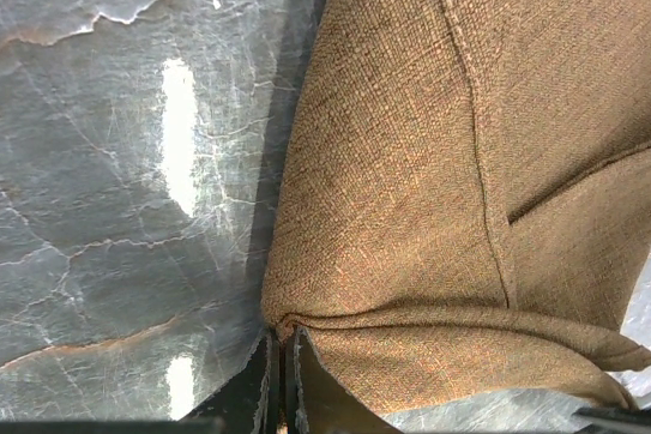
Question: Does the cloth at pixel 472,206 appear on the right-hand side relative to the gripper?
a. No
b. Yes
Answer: b. Yes

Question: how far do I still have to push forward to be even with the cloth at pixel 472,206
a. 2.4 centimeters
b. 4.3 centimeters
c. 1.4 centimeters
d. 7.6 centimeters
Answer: b. 4.3 centimeters

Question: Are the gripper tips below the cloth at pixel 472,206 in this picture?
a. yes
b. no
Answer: a. yes

